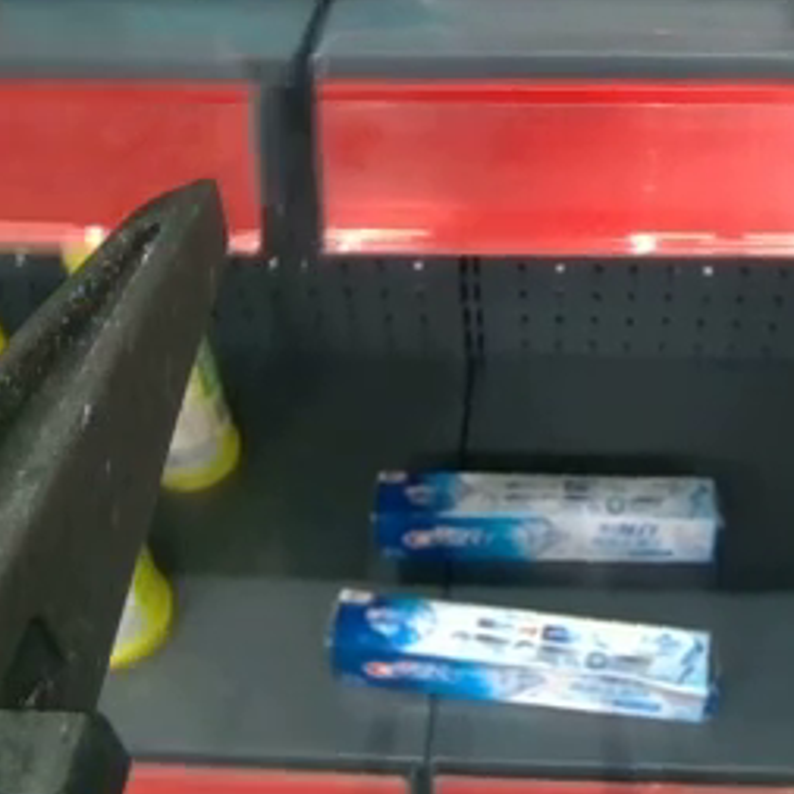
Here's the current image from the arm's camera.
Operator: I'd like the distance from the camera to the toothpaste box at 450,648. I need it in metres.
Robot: Roughly 0.53 metres from the viewpoint.
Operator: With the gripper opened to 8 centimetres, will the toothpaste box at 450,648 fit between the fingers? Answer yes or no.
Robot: yes
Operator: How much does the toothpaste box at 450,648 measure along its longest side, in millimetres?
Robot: Around 199 millimetres, longest side.
